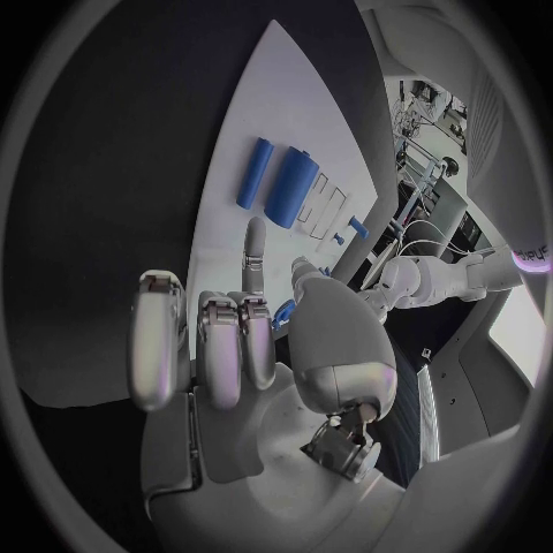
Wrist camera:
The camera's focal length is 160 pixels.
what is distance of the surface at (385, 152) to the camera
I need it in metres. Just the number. 0.236
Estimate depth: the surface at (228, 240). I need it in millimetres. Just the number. 157
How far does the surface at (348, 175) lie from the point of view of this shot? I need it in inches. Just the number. 8.2
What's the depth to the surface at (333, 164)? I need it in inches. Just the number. 6.9
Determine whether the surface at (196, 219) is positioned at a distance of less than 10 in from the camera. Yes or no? yes
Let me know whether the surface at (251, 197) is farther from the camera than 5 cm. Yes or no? yes
